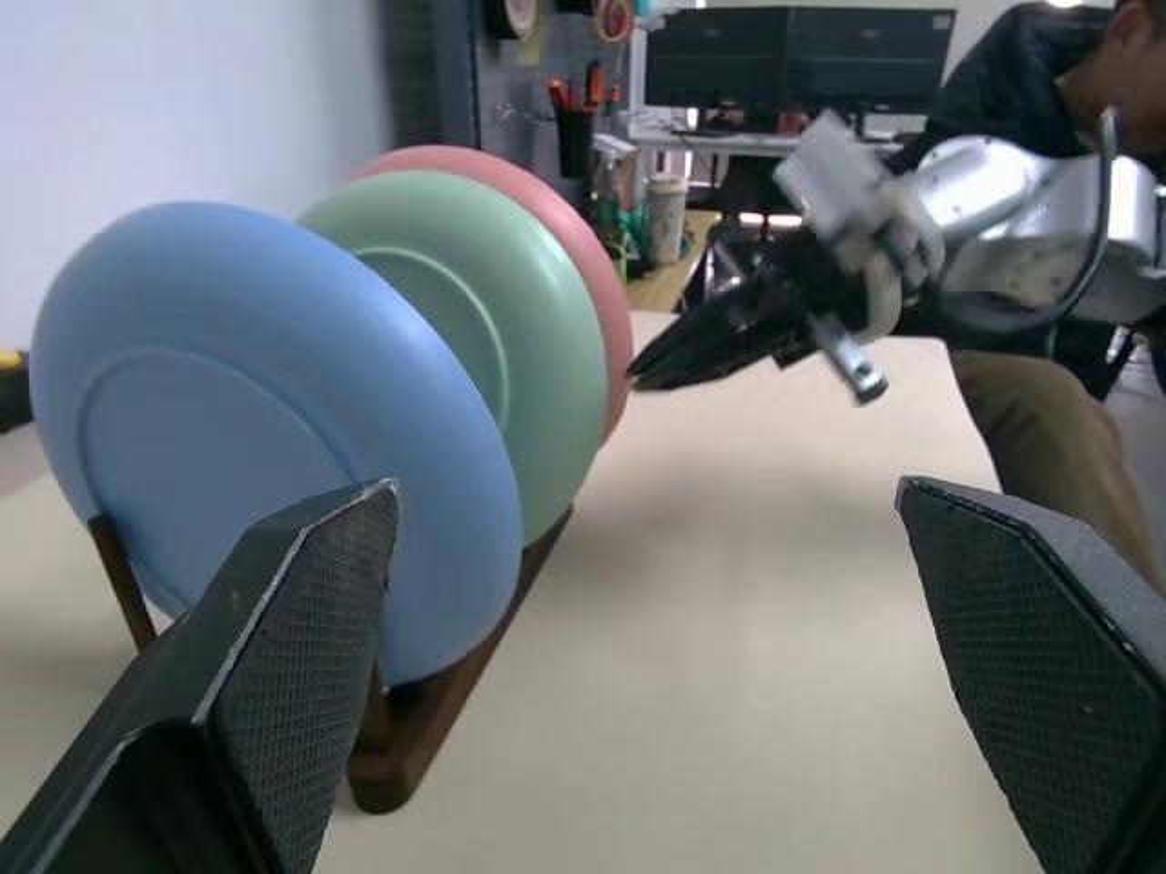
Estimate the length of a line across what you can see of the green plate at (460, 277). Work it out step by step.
Real size ≈ 14.9 cm
Opposite edges: (387, 173), (591, 461)
Apparent size = sqrt((591 - 387)^2 + (461 - 173)^2) = 353 px
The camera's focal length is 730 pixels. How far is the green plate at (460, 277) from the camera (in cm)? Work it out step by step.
Depth = focal length * real size / apparent size = 730 * 14.9 / 353 = 30.8 cm
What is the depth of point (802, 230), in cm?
31.4
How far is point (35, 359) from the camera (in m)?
0.23
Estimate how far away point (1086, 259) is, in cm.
32.7
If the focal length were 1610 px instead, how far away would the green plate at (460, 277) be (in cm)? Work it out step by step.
Depth = focal length * real size / apparent size = 1610 * 14.9 / 353 = 68.0 cm
